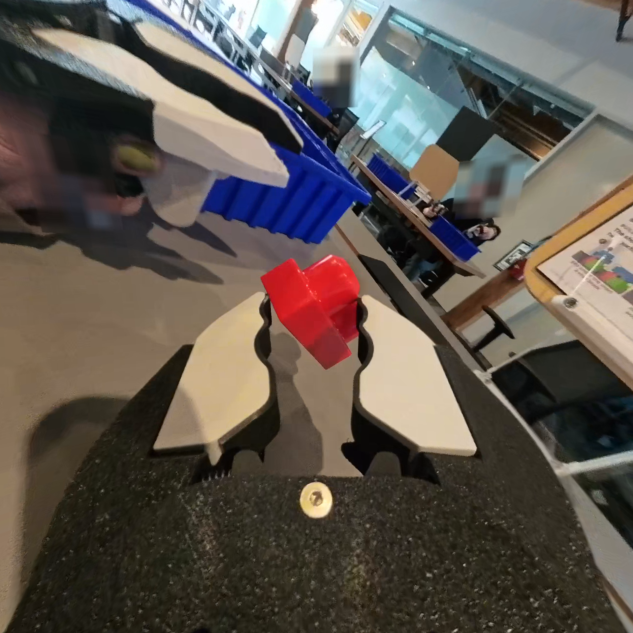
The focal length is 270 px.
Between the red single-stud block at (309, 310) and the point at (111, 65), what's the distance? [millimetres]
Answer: About 115 millimetres apart.
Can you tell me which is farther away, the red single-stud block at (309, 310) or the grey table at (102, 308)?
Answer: The grey table.
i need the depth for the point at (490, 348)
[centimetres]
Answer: 336.6 centimetres, roughly.
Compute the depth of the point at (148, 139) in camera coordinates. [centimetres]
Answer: Maybe 10.2 centimetres.
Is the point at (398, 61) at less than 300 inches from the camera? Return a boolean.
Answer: true
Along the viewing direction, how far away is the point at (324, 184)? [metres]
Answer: It's 0.323 metres away.
